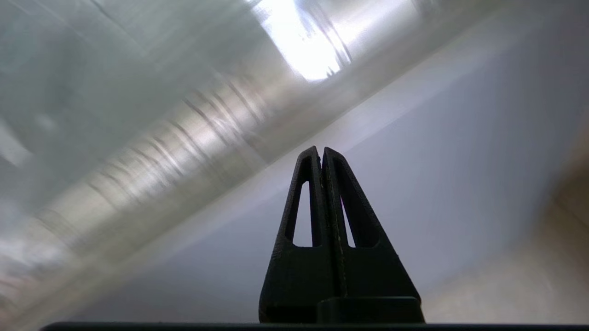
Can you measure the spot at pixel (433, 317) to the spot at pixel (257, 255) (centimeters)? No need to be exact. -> ~65 cm.
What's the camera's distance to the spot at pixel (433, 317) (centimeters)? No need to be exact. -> ~78 cm.
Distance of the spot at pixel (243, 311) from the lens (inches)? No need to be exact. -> ~17 in.
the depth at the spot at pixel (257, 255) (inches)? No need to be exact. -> ~14 in.
